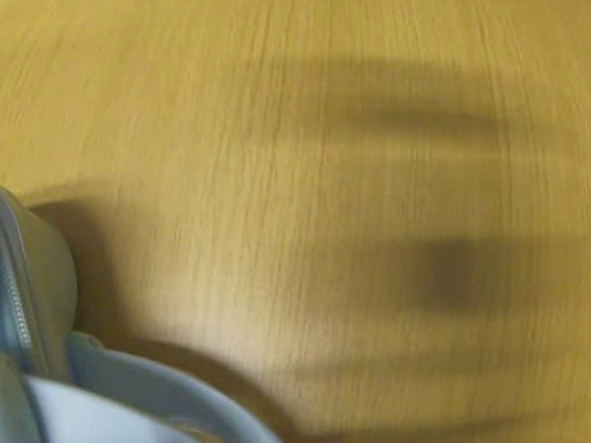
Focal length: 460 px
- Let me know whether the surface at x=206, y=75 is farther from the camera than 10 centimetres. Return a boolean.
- True
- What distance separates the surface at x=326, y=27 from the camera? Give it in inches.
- 8.3 inches.
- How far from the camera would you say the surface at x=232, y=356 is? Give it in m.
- 0.161 metres.
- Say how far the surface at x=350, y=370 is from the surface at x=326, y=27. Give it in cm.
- 18.2 centimetres.
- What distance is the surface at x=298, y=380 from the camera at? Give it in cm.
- 15.9 centimetres.
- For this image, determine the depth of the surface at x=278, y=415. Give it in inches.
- 6.1 inches.
